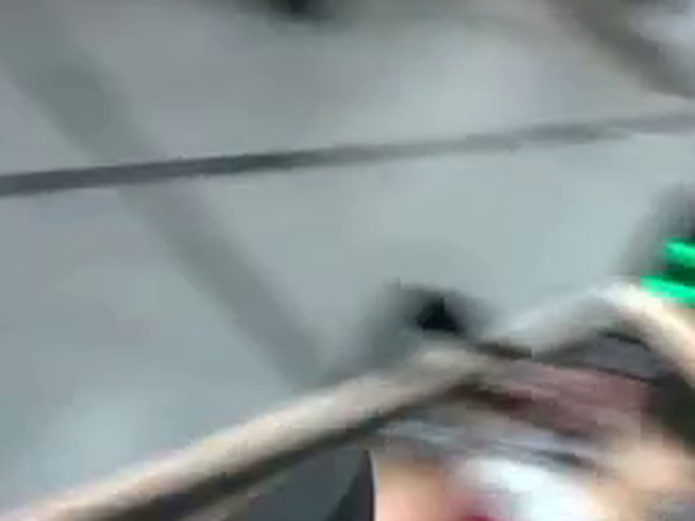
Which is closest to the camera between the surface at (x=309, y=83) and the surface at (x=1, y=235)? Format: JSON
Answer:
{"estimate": "surface at (x=1, y=235)"}
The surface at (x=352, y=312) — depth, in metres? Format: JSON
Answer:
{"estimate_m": 2.15}
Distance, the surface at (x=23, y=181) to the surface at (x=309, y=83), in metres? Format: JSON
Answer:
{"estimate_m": 1.23}
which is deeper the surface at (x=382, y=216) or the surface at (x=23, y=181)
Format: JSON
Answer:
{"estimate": "surface at (x=382, y=216)"}
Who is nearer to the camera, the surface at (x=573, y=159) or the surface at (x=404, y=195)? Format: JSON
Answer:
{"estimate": "surface at (x=404, y=195)"}
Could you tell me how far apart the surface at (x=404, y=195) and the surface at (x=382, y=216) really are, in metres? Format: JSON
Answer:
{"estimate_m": 0.18}
